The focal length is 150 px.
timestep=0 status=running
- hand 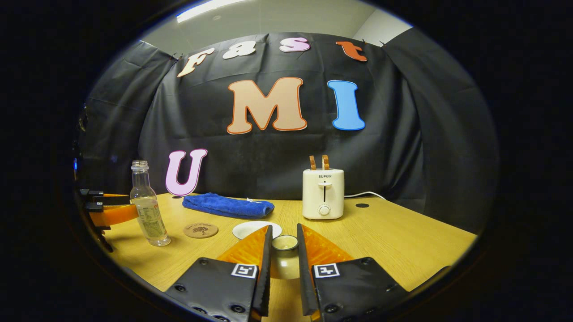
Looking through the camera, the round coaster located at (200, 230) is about 29 cm away.
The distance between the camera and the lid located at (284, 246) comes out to 11 cm.
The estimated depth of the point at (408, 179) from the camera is 56 cm.
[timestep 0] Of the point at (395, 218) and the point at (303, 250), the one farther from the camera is the point at (395, 218).
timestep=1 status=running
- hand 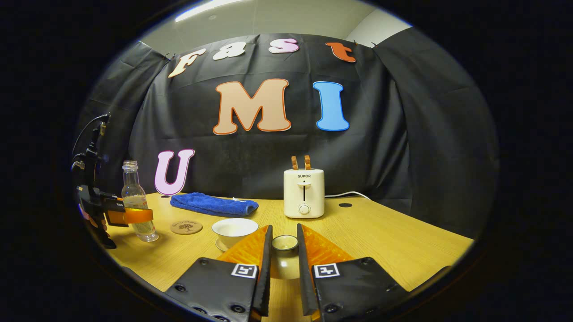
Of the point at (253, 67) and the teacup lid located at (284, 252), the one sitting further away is the point at (253, 67).
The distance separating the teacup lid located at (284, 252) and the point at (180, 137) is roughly 88 cm.
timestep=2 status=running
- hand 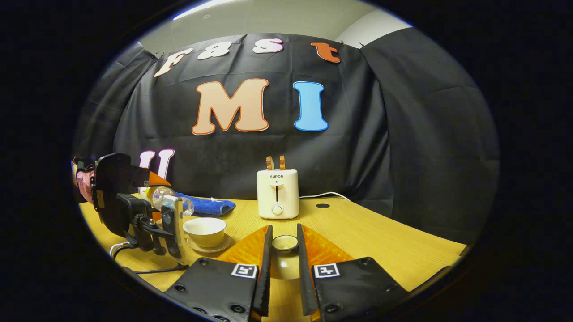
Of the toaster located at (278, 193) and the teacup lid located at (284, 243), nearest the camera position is the teacup lid.
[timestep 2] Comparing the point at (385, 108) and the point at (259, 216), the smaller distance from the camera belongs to the point at (259, 216).
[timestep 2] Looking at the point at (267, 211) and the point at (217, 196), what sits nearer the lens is the point at (267, 211).
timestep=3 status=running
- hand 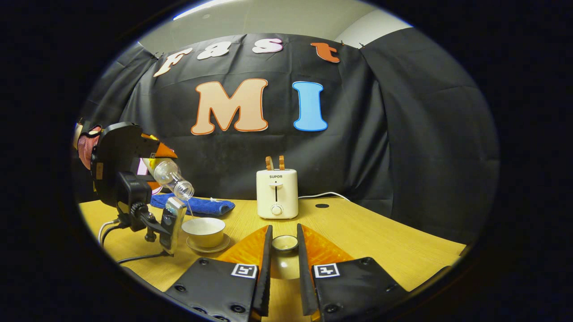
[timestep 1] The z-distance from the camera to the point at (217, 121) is 66 cm.
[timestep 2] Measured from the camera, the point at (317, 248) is 9 cm away.
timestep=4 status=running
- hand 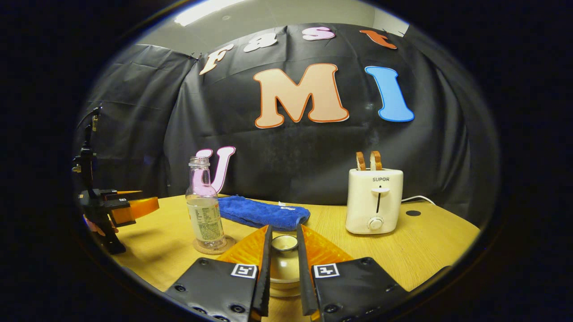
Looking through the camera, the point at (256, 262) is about 7 cm away.
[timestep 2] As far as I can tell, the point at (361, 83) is 67 cm from the camera.
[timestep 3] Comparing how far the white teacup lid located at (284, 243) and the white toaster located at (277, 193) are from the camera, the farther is the white toaster.
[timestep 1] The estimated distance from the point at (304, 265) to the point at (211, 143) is 75 cm.
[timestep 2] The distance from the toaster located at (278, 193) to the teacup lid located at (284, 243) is 31 cm.
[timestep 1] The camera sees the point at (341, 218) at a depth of 41 cm.
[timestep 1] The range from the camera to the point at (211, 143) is 67 cm.
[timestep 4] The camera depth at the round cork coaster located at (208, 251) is 20 cm.
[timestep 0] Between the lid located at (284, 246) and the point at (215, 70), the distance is 107 cm.
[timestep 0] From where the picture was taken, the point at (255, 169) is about 70 cm away.
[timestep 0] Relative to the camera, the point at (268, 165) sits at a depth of 70 cm.
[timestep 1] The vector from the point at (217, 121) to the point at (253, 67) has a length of 44 cm.
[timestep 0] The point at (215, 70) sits 67 cm from the camera.
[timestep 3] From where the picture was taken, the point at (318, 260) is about 8 cm away.
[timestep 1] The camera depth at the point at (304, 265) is 7 cm.
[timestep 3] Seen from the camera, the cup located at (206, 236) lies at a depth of 20 cm.
